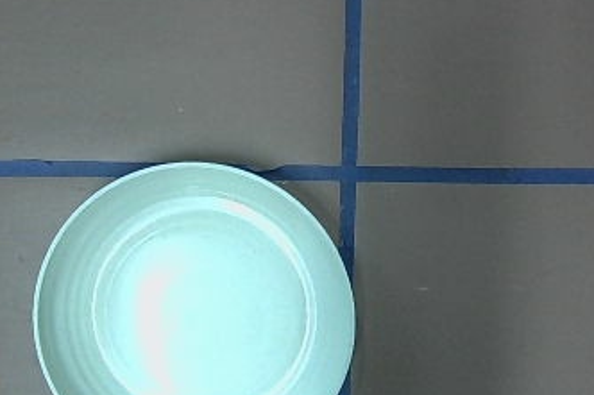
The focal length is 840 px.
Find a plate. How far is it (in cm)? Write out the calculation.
Position in the image: (194, 302)
Opposite edges: (34, 319), (353, 319)
Size in pixels = 353 − 34 = 319 px
Real size ≈ 19.5 cm
Depth = focal length × real size ÷ size in pixels = 840 × 19.5 ÷ 319 = 51.3 cm
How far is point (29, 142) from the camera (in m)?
0.521
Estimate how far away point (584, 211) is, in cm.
53.0
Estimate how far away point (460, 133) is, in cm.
52.3
